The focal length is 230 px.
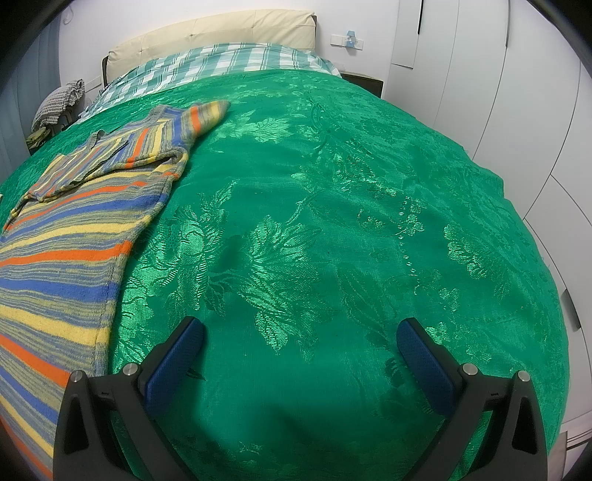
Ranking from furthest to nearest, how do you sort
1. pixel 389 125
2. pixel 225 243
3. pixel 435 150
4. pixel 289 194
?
pixel 389 125 > pixel 435 150 > pixel 289 194 > pixel 225 243

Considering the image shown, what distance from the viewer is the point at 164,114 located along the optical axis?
0.290 m

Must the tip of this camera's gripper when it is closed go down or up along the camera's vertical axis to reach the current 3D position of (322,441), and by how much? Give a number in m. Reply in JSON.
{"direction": "down", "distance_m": 0.043}

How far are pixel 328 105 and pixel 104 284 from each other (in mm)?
349

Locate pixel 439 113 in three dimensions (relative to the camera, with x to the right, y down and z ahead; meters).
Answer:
(0.841, -0.814, 0.933)

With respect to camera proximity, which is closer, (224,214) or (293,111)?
(224,214)

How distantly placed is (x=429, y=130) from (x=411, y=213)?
9.29 inches

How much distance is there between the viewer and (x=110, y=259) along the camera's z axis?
112 mm

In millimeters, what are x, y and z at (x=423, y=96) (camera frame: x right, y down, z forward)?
(823, -1010, 1021)

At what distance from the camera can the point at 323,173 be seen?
17.0cm

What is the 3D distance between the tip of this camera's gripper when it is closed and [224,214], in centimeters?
7.9

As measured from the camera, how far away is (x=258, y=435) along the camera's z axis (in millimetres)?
71

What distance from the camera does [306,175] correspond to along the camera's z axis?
0.167 m

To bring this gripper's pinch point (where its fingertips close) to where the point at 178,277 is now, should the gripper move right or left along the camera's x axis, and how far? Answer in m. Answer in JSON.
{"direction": "left", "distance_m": 0.067}

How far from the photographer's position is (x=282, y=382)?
0.284 ft

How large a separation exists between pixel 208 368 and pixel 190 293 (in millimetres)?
41

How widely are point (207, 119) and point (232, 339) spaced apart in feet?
0.866

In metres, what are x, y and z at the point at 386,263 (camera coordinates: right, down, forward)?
(0.052, 0.006, 0.123)

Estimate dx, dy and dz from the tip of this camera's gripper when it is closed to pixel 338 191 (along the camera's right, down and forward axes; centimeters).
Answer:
(3.0, -8.1, 2.7)

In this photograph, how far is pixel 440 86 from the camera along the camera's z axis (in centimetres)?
83.8

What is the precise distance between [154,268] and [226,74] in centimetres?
112.9

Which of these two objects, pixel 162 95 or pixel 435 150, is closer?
pixel 435 150

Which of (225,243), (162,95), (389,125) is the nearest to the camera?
(225,243)

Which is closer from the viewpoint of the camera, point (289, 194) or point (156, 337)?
point (156, 337)

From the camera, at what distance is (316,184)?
0.526 ft

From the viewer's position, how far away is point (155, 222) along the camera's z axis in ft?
0.456
